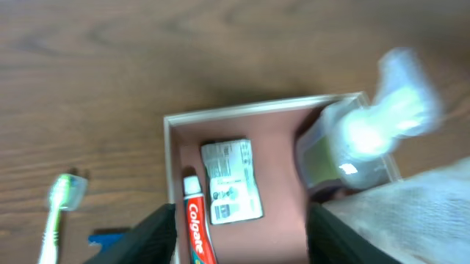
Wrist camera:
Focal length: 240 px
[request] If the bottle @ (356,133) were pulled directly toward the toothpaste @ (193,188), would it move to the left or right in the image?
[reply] Left
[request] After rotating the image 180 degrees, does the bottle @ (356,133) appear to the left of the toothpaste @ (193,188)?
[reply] Yes
